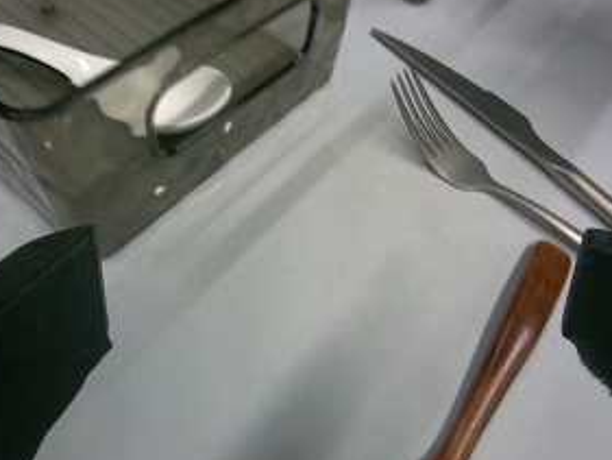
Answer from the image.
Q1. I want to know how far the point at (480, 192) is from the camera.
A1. around 21.7 cm

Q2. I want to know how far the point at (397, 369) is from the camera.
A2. around 16.9 cm

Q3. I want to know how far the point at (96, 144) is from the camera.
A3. around 12.8 cm

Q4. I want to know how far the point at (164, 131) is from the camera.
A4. around 16.1 cm

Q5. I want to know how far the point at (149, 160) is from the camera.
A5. around 15.4 cm

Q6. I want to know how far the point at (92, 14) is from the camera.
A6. around 23.7 cm

